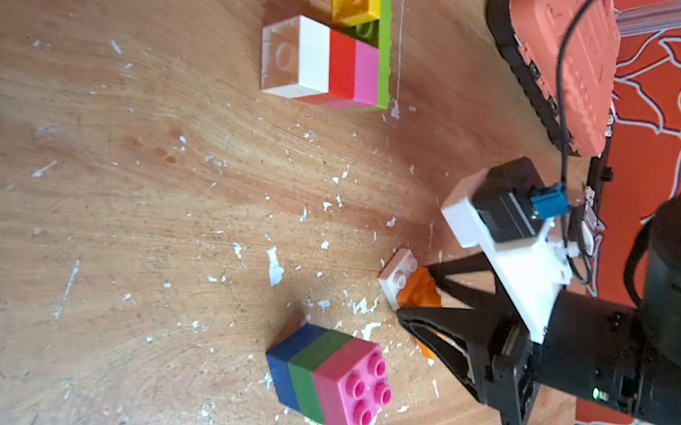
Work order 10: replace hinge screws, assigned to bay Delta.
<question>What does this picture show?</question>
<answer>A black robotic gripper reaches toward a small pale block on a worn wooden surface, with stacks of colourful toy bricks nearby.</answer>
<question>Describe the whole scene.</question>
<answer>A black gripper with a white mount and a cable comes in from the right, its orange-tipped fingers at a small pale brick. Two groups of colourful toy bricks sit on a scuffed wooden surface, one near the top and one near the bottom. A reddish case with a black edge and a red area with pale lines are visible at the upper right.</answer>
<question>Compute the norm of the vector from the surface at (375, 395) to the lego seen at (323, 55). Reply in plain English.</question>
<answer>The lego seen at (323, 55) lies at a distance from the surface at (375, 395) of about 0.166m.</answer>
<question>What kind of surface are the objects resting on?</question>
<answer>A scuffed wooden surface</answer>
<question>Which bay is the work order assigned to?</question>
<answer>The work order is assigned to bay Delta.</answer>
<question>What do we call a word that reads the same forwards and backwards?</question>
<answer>A word that reads the same both ways is called a palindrome.</answer>
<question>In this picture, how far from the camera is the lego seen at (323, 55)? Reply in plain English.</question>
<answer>The depth at the lego seen at (323, 55) is 0.230m.</answer>
